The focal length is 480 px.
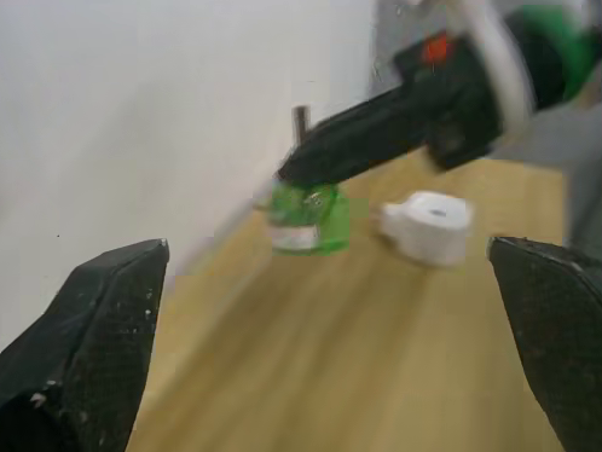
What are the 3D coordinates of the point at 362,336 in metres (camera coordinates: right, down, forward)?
(0.041, 0.074, 0.324)

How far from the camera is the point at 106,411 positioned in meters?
0.070

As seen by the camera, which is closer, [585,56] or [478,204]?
[585,56]

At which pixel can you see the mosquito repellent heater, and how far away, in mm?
(428, 227), 401 mm

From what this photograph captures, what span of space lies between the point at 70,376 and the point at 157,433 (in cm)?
23.2

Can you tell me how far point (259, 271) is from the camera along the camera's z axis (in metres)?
0.385

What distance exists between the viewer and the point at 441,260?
391mm

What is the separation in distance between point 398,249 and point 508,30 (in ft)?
0.743

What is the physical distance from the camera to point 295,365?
0.998 feet

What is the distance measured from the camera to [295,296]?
1.176 ft

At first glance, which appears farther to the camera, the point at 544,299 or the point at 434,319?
the point at 434,319

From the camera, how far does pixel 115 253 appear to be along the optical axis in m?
0.090

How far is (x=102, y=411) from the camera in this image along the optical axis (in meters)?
0.068

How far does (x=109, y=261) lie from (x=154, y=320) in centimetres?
1.6

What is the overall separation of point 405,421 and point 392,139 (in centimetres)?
16.0

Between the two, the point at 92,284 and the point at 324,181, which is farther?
the point at 324,181

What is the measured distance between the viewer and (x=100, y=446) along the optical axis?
0.222 feet

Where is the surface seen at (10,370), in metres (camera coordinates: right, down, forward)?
(-0.037, 0.018, 0.060)
